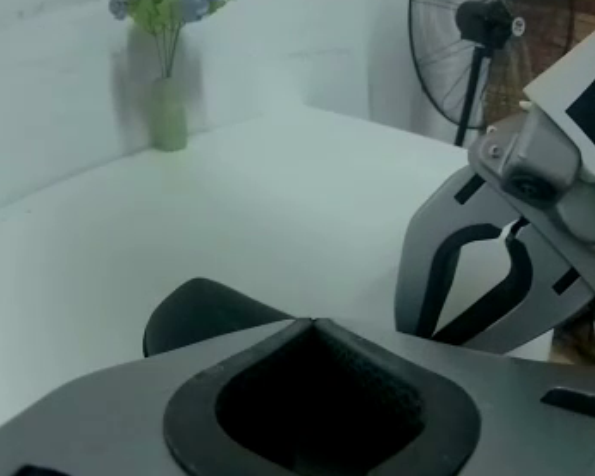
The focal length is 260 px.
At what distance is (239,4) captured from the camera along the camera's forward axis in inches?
15.24

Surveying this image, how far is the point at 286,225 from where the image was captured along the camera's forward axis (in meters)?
0.266

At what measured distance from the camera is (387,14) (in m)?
0.648

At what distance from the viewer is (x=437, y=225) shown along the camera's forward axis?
125 millimetres

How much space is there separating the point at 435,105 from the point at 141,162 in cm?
81.8

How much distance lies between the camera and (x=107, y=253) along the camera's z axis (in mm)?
237

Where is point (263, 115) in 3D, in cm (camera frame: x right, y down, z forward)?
(-8.0, -28.1, 55.4)

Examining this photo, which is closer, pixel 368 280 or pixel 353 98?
pixel 368 280

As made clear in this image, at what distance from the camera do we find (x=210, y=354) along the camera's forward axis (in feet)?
0.268

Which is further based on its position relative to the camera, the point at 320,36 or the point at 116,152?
the point at 320,36

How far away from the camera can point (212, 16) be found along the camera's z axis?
372 mm

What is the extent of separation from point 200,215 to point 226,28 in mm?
405

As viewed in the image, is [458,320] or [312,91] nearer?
[458,320]

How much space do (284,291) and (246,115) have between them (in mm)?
468

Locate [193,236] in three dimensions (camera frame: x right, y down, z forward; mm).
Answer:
(-106, 0, 257)

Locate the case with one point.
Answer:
[202, 313]

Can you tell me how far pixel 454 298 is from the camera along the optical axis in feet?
0.615

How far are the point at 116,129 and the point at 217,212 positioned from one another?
292mm
